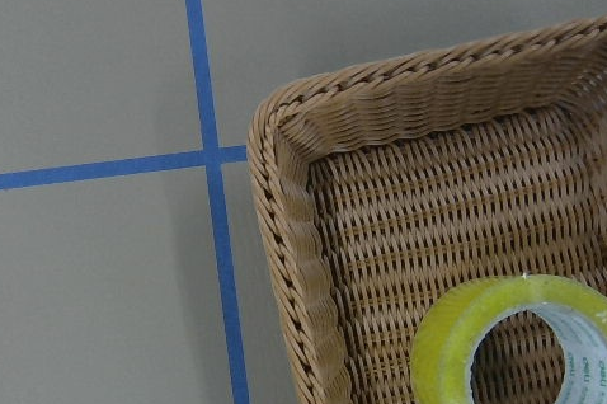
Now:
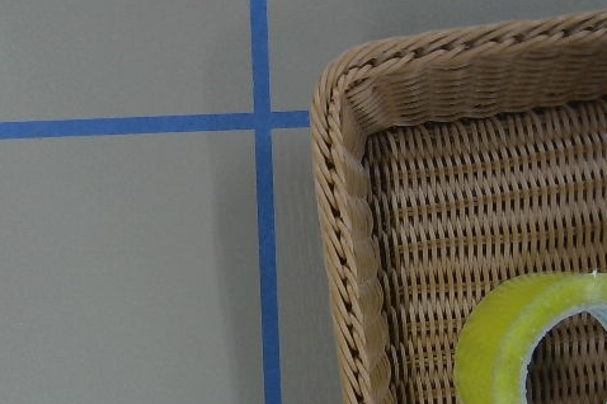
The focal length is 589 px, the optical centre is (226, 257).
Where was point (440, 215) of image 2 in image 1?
[383, 231]
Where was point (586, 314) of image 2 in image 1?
[530, 313]
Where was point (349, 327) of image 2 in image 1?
[300, 344]
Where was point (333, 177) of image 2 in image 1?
[272, 206]
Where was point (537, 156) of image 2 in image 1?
[470, 170]
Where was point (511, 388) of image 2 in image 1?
[456, 389]
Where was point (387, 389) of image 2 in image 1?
[349, 399]
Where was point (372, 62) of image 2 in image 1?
[300, 99]
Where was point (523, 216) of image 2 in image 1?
[462, 226]
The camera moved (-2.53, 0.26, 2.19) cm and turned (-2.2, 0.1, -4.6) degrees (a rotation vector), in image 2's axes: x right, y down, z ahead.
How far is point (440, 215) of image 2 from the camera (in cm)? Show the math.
Same point in image 1: (383, 231)
Lens distortion: small
With the camera's turn undone = (383, 231) rotated by (2.2, -0.1, 4.6) degrees = (385, 221)
Shift in x = 385 - 440 = -55 px
Pixels from centre = 385 - 226 = 159 px
Depth = (focal length * move right - pixels from centre * move ahead) / shift = (589 * (-2.53) - 159 * 2.19) / (-55) = (-1490.17 - 348.21) / (-55) = -1838.38 / (-55) = 33.4 cm
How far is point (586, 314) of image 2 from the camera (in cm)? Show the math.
Same point in image 1: (530, 313)
Lens distortion: small
With the camera's turn undone = (530, 313) rotated by (2.2, -0.1, 4.6) degrees = (523, 314)
Shift in x = 523 - 586 = -63 px
Pixels from centre = 523 - 226 = 297 px
Depth = (focal length * move right - pixels from centre * move ahead) / shift = (589 * (-2.53) - 297 * 2.19) / (-63) = (-1490.17 - 650.43) / (-63) = -2140.6 / (-63) = 34.0 cm
